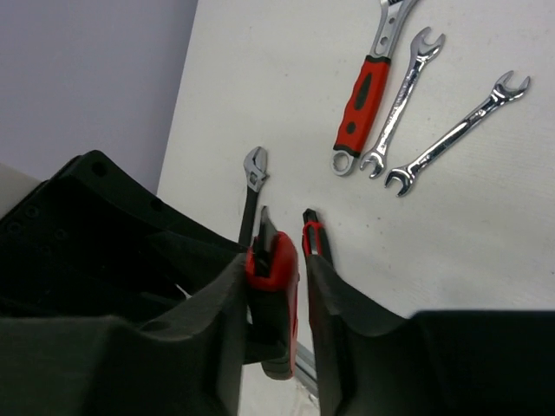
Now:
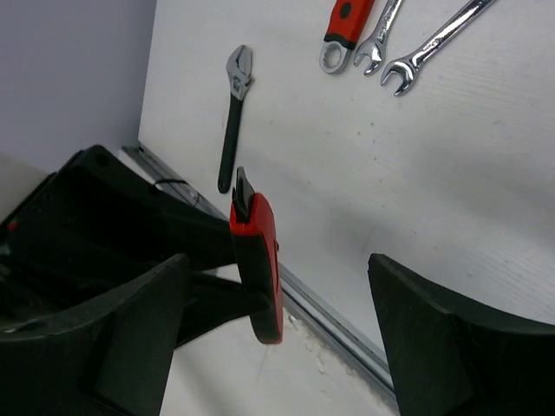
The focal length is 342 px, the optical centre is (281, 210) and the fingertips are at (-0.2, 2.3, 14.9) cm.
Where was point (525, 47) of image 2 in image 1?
[497, 165]
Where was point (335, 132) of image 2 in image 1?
[346, 223]
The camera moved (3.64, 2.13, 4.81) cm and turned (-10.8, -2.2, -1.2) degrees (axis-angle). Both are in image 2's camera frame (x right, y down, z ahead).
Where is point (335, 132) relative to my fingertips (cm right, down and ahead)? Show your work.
Match in image 1: (346, 223)
Lens distortion: small
Without the rotation = (346, 223) rotated by (10.8, 2.2, 1.2) degrees = (361, 160)
Shift in y = 160 − 132 = 28 px
Pixels from centre = 160 − 210 = -50 px
Depth = (focal length × move down − pixels from centre × move ahead) / shift = (342 × 2.13 − (-50) × 4.81) / 28 = (728.46 − (-240.5)) / 28 = 968.96 / 28 = 34.6 cm
Right of the camera = (x − centre x) × depth / focal length = (335 − 281) × 34.6 / 342 = 5.5 cm
Down from the camera = (y − centre y) × depth / focal length = (132 − 210) × 34.6 / 342 = -7.9 cm
From the fingertips = (right, down, depth) − fingertips = (5.5, -7.9, 34.6) − (-0.2, 2.3, 14.9) = (5.7, -10.2, 19.7) cm
Between the fingers? no
